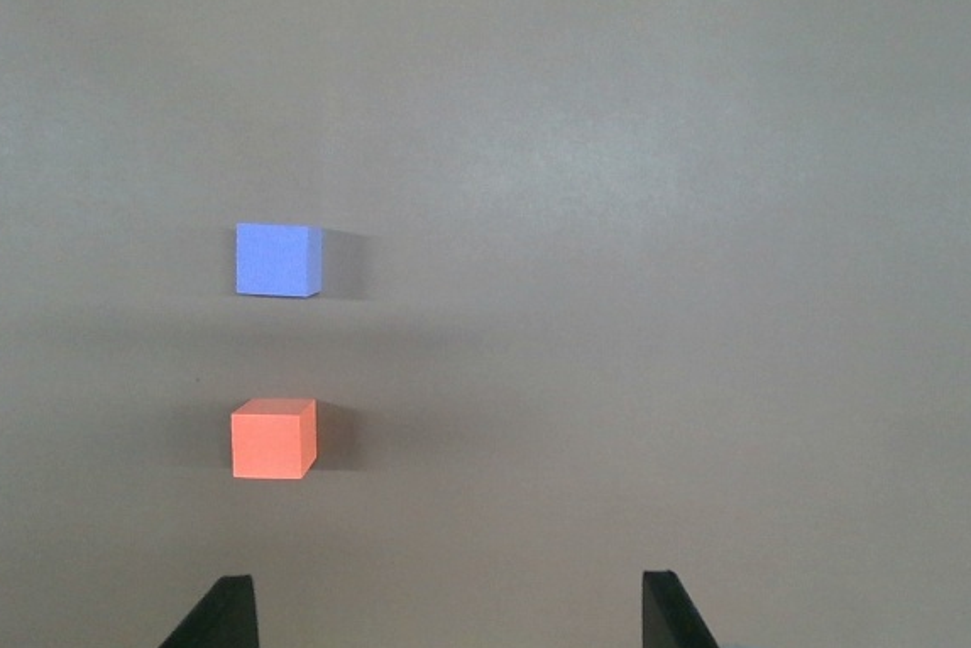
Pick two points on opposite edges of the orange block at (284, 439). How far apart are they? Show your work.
True size ≈ 7.3 cm
Edges: (232, 439), (315, 439)
Apparent size = 315 - 232 = 83 px
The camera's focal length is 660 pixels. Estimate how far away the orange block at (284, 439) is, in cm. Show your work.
Distance = focal length * true size / apparent size = 660 * 7.3 / 83 = 58.0 cm
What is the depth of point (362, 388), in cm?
64.0
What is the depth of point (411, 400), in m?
0.643
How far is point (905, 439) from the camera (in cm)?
66.4
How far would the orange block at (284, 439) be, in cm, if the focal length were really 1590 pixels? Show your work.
Distance = focal length * true size / apparent size = 1590 * 7.3 / 83 = 139.8 cm
